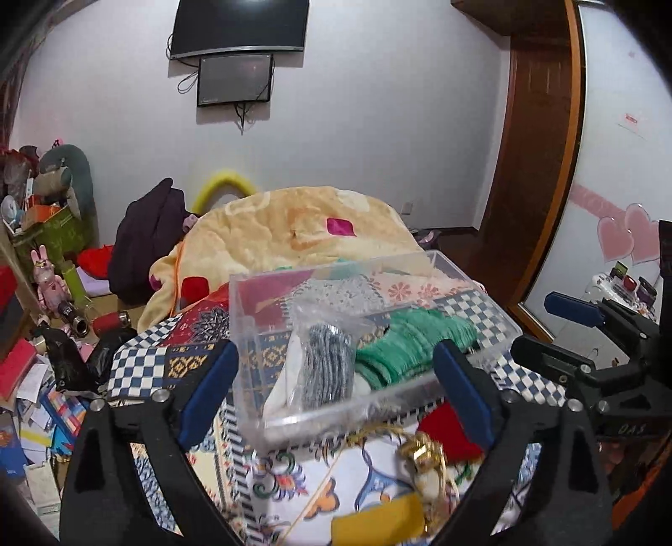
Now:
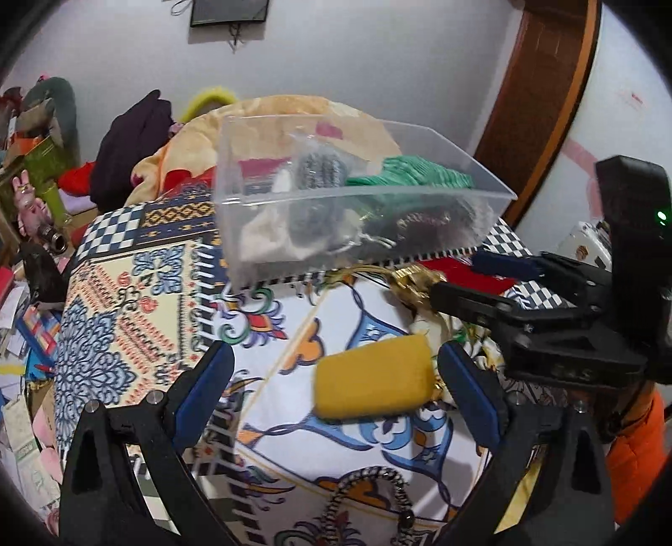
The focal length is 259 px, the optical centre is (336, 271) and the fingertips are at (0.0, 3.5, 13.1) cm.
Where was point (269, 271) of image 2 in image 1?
[290, 443]
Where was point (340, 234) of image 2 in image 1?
[350, 408]
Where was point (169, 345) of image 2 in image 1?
[212, 494]
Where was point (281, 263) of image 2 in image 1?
[300, 436]
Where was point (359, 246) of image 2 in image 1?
[367, 418]
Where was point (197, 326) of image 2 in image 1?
[234, 482]
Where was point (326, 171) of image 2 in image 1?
[334, 358]
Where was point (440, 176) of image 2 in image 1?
[444, 337]
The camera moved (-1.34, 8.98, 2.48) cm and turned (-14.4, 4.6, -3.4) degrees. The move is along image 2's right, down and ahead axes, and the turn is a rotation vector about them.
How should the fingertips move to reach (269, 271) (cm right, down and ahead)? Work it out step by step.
In image 1: (290, 443)
Lens distortion: too large to triangulate
Depth ≈ 17.3 cm
Right of the camera = (x − centre x) × depth / focal length = (269 − 336) × 17.3 / 259 = -4.5 cm
Down from the camera = (y − centre y) × depth / focal length = (271 − 271) × 17.3 / 259 = 0.0 cm
Offset = (right, down, depth) − fingertips = (-4.5, 0.0, 17.3) − (0.0, 3.5, 13.1) = (-4.5, -3.5, 4.2) cm
Is that point where the fingertips would close? no
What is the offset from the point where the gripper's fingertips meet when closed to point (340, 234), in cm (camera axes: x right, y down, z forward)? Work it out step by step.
In image 1: (350, 408)
Lens distortion: too large to triangulate
Depth ≈ 16.8 cm
Right of the camera = (x − centre x) × depth / focal length = (340 − 336) × 16.8 / 259 = 0.3 cm
Down from the camera = (y − centre y) × depth / focal length = (234 − 271) × 16.8 / 259 = -2.4 cm
Offset = (right, down, depth) − fingertips = (0.3, -2.4, 16.8) − (0.0, 3.5, 13.1) = (0.3, -5.9, 3.7) cm
Is that point where the fingertips would close? no
